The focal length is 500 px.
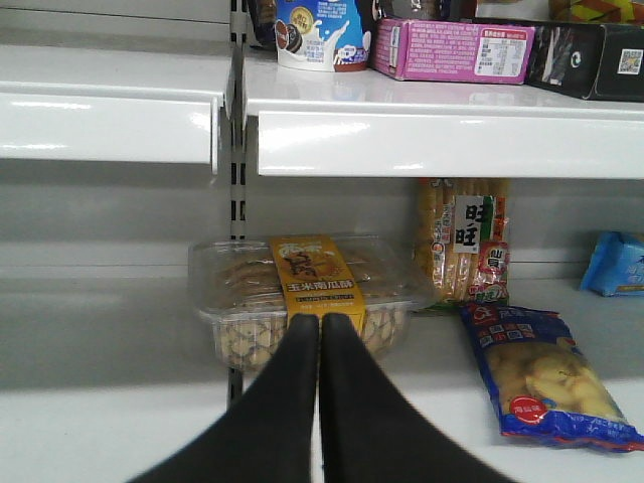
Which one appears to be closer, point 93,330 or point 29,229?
point 93,330

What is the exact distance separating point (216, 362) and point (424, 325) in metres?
0.24

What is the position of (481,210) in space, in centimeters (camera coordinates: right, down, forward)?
(19.1, -1.8, 59.4)

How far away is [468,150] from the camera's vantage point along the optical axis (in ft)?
0.76

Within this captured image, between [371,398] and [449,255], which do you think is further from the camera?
[449,255]

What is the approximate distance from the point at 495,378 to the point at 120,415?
13.39 inches

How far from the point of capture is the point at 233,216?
2.065ft

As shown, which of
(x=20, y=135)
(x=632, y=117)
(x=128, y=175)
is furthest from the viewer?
(x=128, y=175)

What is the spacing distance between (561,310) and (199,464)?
0.67 m

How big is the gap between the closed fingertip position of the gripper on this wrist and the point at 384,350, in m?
0.41

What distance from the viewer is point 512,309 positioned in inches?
22.19

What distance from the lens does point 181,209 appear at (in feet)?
2.02

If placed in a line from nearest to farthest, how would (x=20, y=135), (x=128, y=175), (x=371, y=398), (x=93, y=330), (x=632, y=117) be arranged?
(x=371, y=398), (x=20, y=135), (x=632, y=117), (x=93, y=330), (x=128, y=175)

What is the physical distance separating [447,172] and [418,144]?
0.76 inches

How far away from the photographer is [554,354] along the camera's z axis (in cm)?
48.3

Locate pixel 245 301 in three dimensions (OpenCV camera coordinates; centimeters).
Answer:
(-7.0, 6.9, 45.1)

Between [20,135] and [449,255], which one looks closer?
[20,135]

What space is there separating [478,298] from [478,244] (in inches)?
2.61

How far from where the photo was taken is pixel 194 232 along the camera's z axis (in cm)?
63.1

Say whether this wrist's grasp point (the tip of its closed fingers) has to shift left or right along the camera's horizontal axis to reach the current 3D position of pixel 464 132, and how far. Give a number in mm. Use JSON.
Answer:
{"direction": "right", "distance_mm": 66}

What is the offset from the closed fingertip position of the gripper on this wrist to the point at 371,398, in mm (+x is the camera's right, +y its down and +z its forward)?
(8, -2, -41)

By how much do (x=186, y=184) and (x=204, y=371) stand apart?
0.23 m

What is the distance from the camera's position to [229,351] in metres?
0.47

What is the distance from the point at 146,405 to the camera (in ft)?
1.47

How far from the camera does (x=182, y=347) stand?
1.719ft

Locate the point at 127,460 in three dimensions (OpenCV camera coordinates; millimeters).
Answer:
(-152, 184, 392)

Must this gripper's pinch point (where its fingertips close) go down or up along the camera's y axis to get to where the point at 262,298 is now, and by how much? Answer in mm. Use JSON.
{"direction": "down", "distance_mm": 37}
